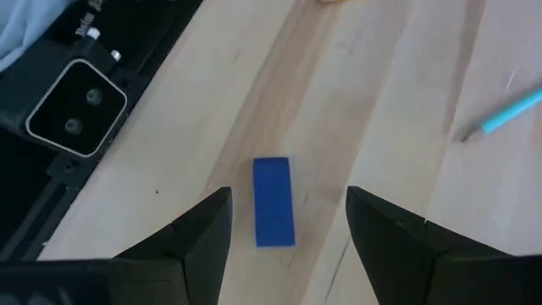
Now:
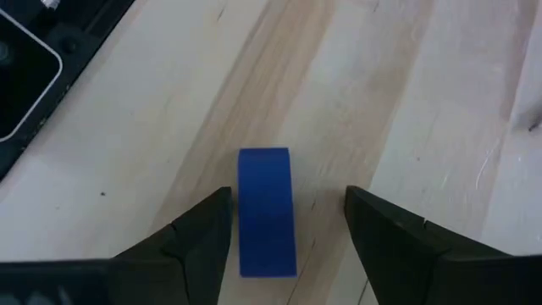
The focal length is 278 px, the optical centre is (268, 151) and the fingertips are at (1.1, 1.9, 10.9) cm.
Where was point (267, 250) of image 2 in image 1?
[274, 227]
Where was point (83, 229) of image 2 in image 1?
[144, 216]
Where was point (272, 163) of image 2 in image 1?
[276, 168]
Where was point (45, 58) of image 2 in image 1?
[116, 96]
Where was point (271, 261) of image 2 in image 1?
[277, 235]
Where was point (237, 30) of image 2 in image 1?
[249, 70]
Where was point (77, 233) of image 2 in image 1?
[141, 219]
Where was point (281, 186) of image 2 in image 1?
[283, 185]
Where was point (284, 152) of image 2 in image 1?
[284, 160]
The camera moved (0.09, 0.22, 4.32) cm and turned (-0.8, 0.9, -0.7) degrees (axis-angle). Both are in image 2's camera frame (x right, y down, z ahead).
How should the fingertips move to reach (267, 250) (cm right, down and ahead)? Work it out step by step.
In image 1: (274, 227)
Lens distortion: small
Without the rotation = (274, 227) rotated by (0.8, -0.9, 0.7) degrees = (269, 223)
Shift in y = 223 − 250 = -27 px
Pixels from centre = 223 − 151 = 72 px
Depth = (focal length × move down − pixels from centre × move ahead) / shift = (278 × 0.22 − 72 × 4.32) / (-27) = (61.16 − 311.04) / (-27) = -249.88 / (-27) = 9.3 cm
Right of the camera = (x − centre x) × depth / focal length = (267 − 268) × 9.3 / 278 = 0.0 cm
Down from the camera = (y − centre y) × depth / focal length = (250 − 151) × 9.3 / 278 = 3.3 cm
Offset = (right, down, depth) − fingertips = (0.0, 3.3, 9.3) − (1.1, 1.9, 10.9) = (-1.1, 1.4, -1.6) cm
Between the fingers? yes
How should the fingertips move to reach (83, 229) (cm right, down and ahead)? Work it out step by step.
In image 1: (144, 216)
Lens distortion: small
Without the rotation = (144, 216) rotated by (0.8, -0.9, 0.7) degrees = (138, 211)
Shift in x = 138 − 83 = 55 px
Pixels from centre = 138 − 268 = -130 px
Depth = (focal length × move right − pixels from centre × move ahead) / shift = (278 × 0.09 − (-130) × 4.32) / 55 = (25.02 − (-561.6)) / 55 = 586.62 / 55 = 10.7 cm
Right of the camera = (x − centre x) × depth / focal length = (83 − 268) × 10.7 / 278 = -7.1 cm
Down from the camera = (y − centre y) × depth / focal length = (229 − 151) × 10.7 / 278 = 3.0 cm
Offset = (right, down, depth) − fingertips = (-7.1, 3.0, 10.7) − (1.1, 1.9, 10.9) = (-8.2, 1.1, -0.2) cm
Between the fingers? no
